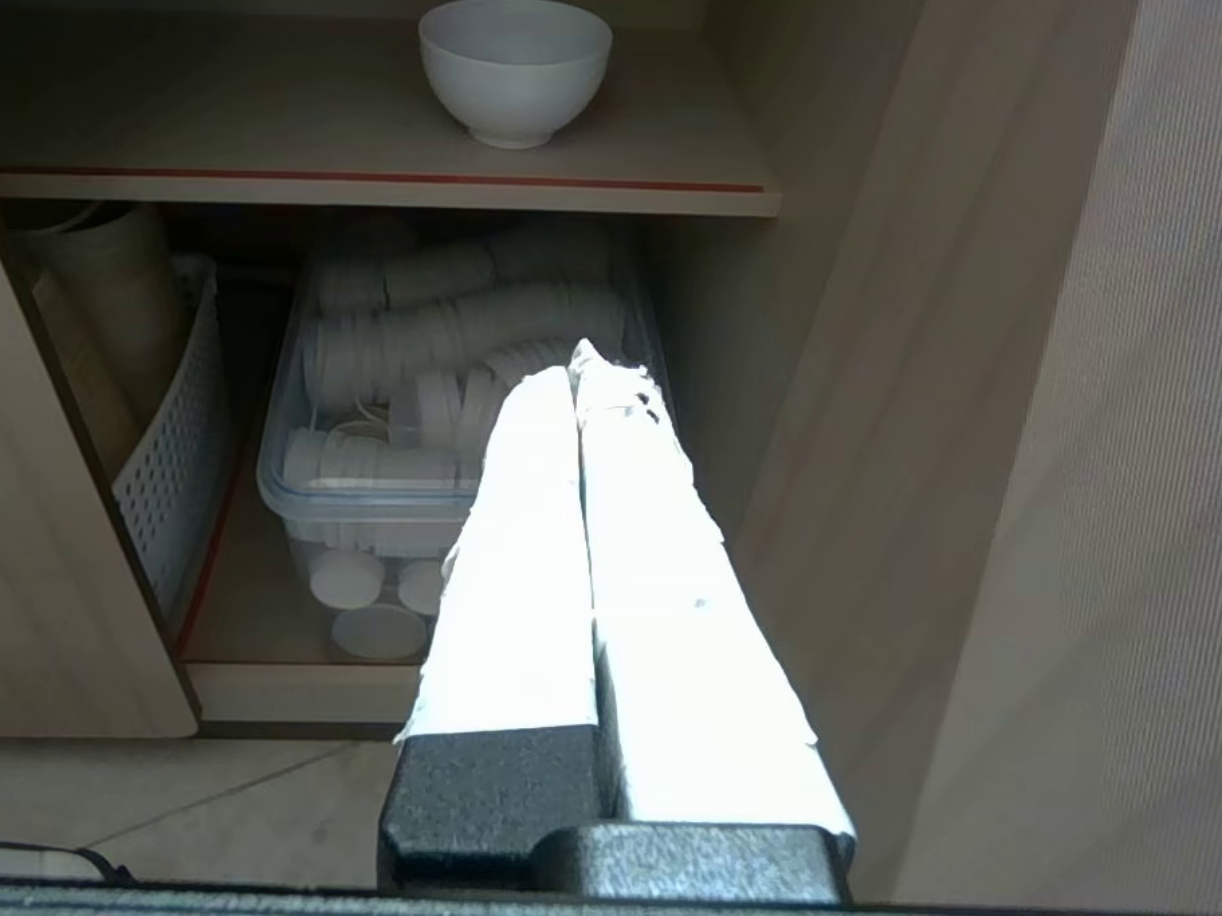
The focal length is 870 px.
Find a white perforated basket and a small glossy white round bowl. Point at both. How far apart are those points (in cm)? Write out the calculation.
White perforated basket: pixel (169, 484), depth ≈ 71.9 cm
Small glossy white round bowl: pixel (479, 66), depth ≈ 47.8 cm
Difference across the image ≈ 35.9 cm
Depth difference = 71.9 - 47.8 = 24.1 cm
Distance = √(difference across the image² + depth difference²) = √(35.9² + 24.1²) = 43.2 cm
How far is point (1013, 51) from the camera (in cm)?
29.2
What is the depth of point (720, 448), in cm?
61.6
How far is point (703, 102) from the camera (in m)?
0.594
